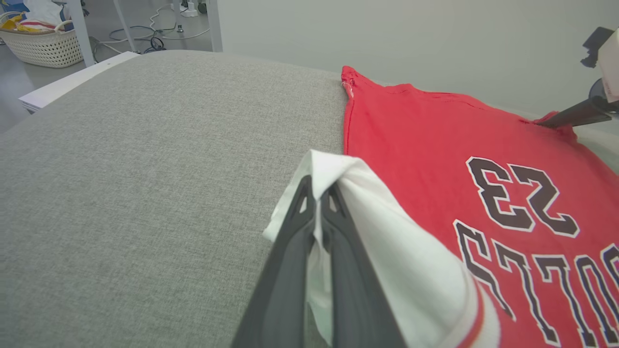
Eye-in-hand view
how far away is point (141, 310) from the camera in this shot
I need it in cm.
12.6

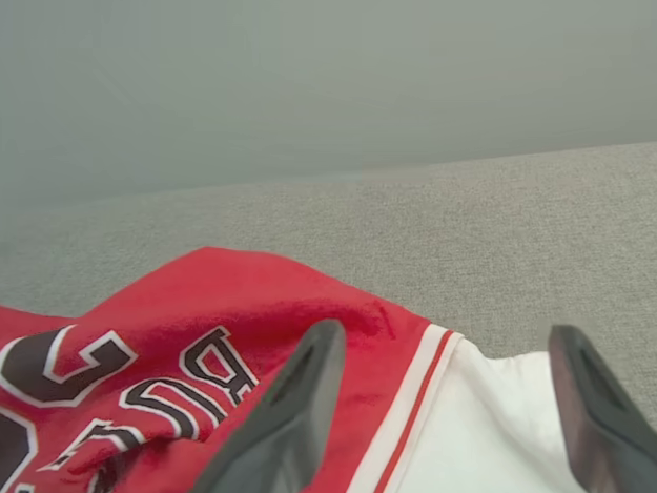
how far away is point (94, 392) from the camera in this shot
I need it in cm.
22.1

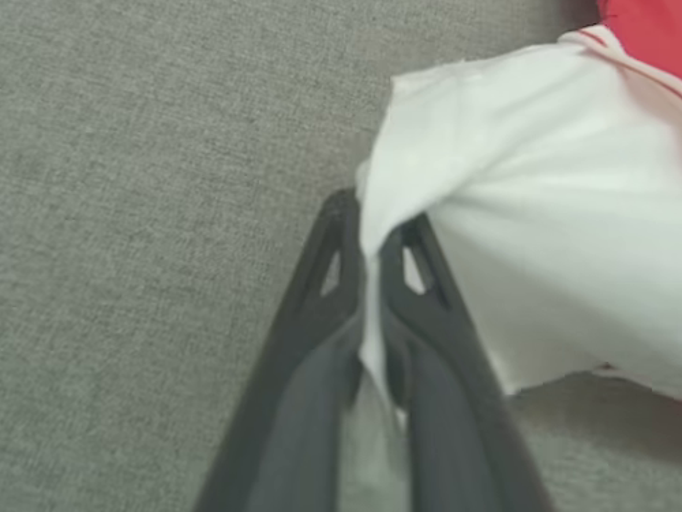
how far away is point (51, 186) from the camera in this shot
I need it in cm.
17.5

